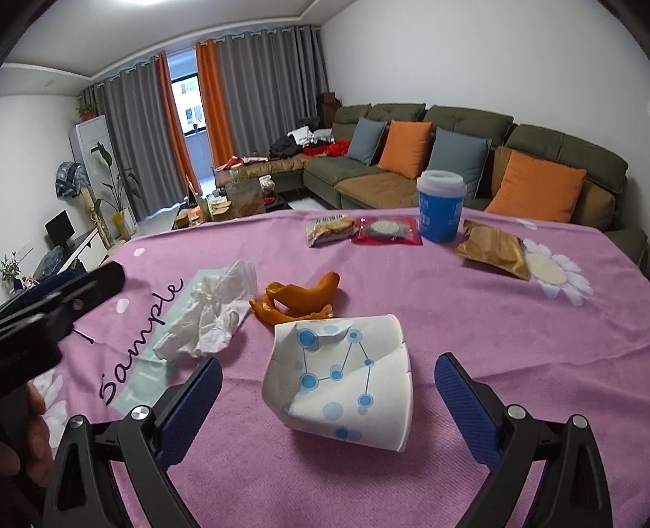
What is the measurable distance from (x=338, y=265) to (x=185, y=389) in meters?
0.215

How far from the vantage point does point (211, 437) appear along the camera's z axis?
5.14 inches

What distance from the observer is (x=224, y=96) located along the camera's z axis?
293.2 cm

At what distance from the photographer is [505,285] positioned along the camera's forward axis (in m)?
0.212

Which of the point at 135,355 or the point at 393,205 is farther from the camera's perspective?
the point at 393,205

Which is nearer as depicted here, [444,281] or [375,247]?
[444,281]

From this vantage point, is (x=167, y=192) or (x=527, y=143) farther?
(x=167, y=192)

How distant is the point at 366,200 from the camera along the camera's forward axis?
1.412 metres

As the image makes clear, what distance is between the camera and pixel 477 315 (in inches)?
7.48

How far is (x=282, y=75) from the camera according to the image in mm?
3052

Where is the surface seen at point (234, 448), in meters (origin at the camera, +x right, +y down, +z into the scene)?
(-0.056, 0.111, 0.125)

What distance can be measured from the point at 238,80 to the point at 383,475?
13.370ft

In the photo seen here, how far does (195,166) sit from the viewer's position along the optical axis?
3408 mm

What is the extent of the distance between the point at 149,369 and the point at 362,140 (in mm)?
2322

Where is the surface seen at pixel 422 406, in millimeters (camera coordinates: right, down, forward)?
(60, 87, 136)

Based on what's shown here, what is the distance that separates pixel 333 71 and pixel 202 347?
400.8cm

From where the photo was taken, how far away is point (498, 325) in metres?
0.176

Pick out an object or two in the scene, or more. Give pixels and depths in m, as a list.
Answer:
- crushed cup (347,375): 0.127 m
